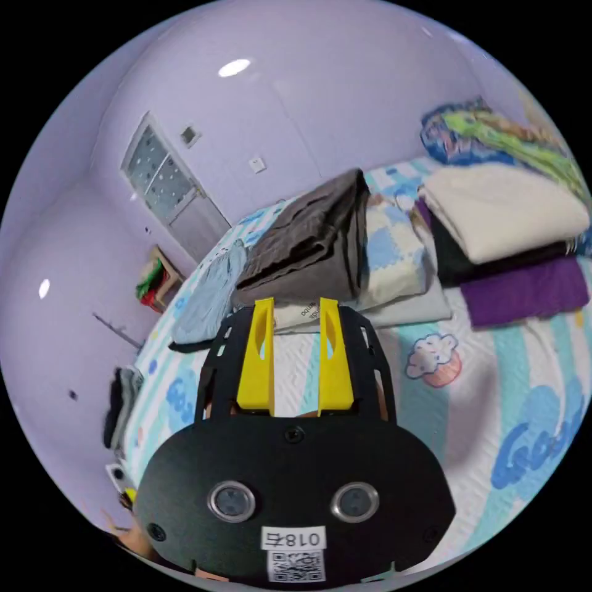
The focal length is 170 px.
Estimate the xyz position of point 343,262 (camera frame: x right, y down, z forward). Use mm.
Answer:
(70, -56, 239)

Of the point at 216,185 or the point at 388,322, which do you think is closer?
the point at 388,322

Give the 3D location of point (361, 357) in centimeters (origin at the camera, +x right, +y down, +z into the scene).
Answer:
(3.2, 2.7, 7.7)

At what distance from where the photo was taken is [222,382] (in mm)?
66

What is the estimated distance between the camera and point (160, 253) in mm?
1906

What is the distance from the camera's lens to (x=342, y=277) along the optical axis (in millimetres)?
231

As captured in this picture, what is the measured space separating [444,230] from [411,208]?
25.3cm

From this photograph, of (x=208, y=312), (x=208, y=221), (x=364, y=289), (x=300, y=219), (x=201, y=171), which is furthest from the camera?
(x=208, y=221)

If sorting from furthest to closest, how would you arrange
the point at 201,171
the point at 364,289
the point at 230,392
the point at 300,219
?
the point at 201,171 → the point at 300,219 → the point at 364,289 → the point at 230,392

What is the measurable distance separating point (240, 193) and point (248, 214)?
0.684 feet

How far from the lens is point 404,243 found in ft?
0.73

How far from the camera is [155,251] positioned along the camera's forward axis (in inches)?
75.27

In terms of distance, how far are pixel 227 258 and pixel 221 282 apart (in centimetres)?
15.2

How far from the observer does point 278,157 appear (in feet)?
3.31

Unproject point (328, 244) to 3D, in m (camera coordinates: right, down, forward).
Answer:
(0.054, -0.089, 0.260)

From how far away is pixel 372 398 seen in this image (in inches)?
2.37

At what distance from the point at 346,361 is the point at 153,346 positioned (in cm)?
97.6

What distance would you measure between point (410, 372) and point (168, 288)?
8.238 ft

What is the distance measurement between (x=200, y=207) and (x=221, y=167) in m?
0.51

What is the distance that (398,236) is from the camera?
0.760ft

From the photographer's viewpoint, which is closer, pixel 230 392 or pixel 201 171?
pixel 230 392

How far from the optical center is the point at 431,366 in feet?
0.62

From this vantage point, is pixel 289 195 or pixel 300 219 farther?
pixel 289 195
